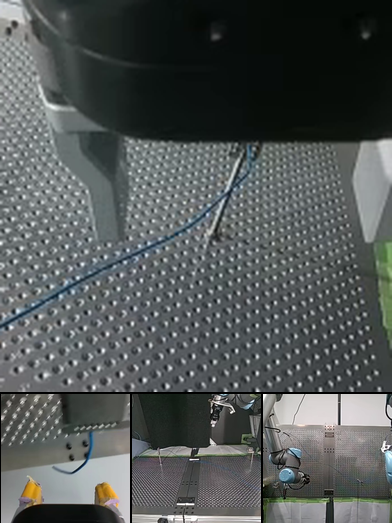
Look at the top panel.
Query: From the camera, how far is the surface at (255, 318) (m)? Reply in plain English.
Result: The z-distance from the camera to the surface at (255, 318) is 0.676 meters.
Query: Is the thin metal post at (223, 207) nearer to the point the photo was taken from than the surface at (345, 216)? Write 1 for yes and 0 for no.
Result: 1
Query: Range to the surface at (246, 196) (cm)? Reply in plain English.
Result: In this image, the depth of the surface at (246, 196) is roughly 85.1 centimeters.
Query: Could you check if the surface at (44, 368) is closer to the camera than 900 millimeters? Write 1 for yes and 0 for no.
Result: 1
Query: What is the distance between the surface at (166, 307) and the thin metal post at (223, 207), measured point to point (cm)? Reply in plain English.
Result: In the real scene, the surface at (166, 307) and the thin metal post at (223, 207) are separated by 14.4 centimeters, point to point.
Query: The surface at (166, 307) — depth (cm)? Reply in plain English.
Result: The distance from the camera to the surface at (166, 307) is 65.3 centimeters.
